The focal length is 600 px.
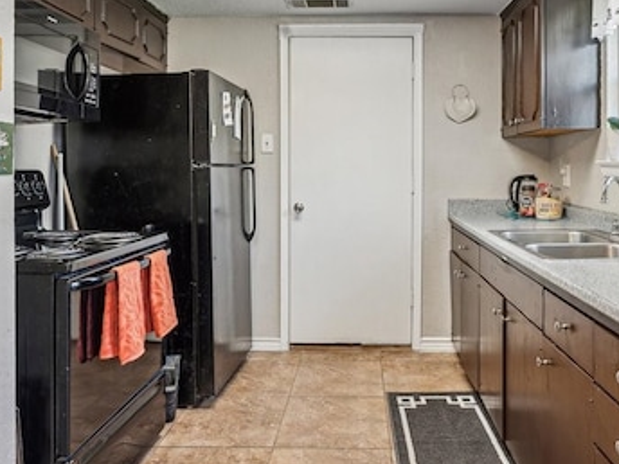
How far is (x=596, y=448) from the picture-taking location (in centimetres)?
148

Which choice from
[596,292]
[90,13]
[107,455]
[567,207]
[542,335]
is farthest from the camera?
[567,207]

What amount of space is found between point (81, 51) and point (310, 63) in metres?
1.87

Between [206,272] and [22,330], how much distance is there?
1.18 m

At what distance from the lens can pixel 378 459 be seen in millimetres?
2506

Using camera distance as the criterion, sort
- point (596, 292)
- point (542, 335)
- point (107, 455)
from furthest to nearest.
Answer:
point (107, 455) > point (542, 335) > point (596, 292)

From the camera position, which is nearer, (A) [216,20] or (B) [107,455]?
(B) [107,455]

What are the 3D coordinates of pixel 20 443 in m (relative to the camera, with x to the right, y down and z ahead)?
(-0.88, 0.64, 1.96)

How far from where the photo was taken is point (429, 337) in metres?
3.91

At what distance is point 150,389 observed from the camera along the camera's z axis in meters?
2.63

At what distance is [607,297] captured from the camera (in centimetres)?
141

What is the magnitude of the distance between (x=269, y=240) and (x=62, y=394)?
6.85 feet

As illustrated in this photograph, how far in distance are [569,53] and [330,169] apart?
64.3 inches

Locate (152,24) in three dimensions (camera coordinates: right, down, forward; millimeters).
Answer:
(-938, -1248, 3556)

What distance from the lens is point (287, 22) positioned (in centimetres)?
376

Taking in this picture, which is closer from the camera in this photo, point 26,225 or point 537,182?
point 26,225

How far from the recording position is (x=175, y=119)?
2905 mm

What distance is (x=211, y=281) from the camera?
121 inches

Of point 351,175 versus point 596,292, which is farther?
point 351,175

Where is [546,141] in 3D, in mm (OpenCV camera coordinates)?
(1522, -583, 3701)

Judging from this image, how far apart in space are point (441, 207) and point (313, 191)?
0.84 m

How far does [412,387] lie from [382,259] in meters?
0.92

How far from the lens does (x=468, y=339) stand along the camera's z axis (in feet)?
10.5
